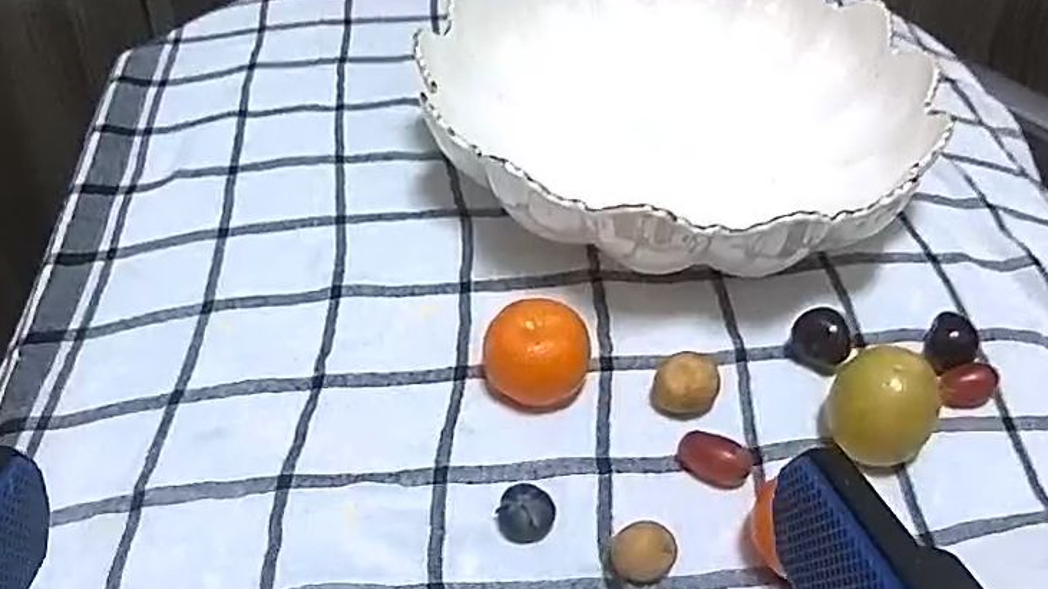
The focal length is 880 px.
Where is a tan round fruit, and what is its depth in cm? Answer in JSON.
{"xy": [687, 381], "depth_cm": 33.1}
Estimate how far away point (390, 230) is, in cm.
44.4
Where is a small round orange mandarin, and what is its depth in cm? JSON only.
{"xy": [535, 343], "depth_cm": 33.8}
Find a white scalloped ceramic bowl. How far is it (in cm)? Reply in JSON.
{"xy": [687, 111], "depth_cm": 49.7}
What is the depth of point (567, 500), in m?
0.31
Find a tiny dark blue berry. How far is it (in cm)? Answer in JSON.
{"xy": [528, 512], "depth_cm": 30.0}
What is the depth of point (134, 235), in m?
0.45
